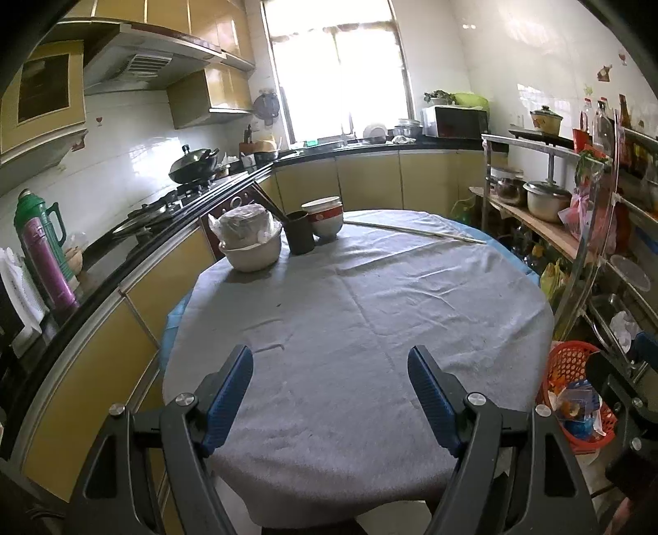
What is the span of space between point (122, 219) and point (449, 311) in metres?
1.40

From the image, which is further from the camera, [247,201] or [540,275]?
[247,201]

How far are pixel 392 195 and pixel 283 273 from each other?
1.28 meters

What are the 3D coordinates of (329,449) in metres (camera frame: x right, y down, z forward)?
(0.001, 0.202, 0.259)

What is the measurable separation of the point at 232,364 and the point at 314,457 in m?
0.24

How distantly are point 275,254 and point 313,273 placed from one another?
0.13 meters

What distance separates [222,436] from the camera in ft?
0.24

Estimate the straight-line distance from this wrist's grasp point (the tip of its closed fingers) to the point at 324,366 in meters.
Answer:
0.26

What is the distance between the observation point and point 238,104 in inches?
60.63

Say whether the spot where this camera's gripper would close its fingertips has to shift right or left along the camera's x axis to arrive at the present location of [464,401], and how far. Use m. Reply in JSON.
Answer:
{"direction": "right", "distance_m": 0.048}

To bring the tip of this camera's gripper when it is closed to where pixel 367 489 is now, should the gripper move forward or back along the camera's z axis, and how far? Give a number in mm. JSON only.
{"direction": "forward", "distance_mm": 78}

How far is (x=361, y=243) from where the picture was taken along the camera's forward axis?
27.03 inches

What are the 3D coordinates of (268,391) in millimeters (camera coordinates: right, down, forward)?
(-89, 162, 345)

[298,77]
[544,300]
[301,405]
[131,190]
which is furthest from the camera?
[298,77]

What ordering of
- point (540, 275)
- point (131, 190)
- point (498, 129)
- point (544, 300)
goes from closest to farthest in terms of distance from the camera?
point (544, 300), point (540, 275), point (131, 190), point (498, 129)

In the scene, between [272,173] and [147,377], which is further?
[272,173]

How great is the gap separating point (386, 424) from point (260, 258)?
49.1 centimetres

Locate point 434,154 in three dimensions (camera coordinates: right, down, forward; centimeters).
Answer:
(71.0, -86.0, 143.3)

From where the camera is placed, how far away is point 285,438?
27.9 centimetres

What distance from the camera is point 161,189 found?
1.20m

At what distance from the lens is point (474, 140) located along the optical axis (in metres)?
1.45

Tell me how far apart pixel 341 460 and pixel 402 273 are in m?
0.40

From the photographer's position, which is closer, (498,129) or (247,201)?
(247,201)

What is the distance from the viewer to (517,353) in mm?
302

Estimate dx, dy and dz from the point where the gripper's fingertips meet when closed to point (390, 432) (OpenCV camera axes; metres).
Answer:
(0.077, 0.149, 0.134)

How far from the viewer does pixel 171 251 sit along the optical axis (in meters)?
0.67

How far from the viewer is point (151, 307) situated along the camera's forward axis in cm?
56.9
